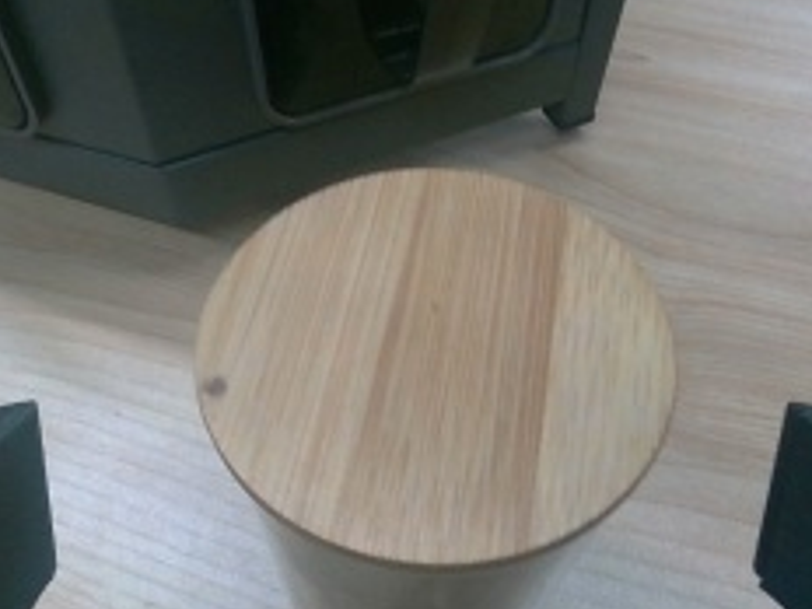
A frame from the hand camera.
Is the measured width of the round wooden lid below 5 inches? Return JSON. Answer: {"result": true}
To reach the rack at pixel 120,82 in this image, which way should the round wooden lid go vertically? Return JSON. Answer: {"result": "up"}
Which direction, right or left, gets the rack at pixel 120,82 over to the round wooden lid? Return JSON. Answer: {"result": "right"}
Relative to the round wooden lid, is the rack at pixel 120,82 closer to or farther from the camera? Return JSON. Answer: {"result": "farther"}
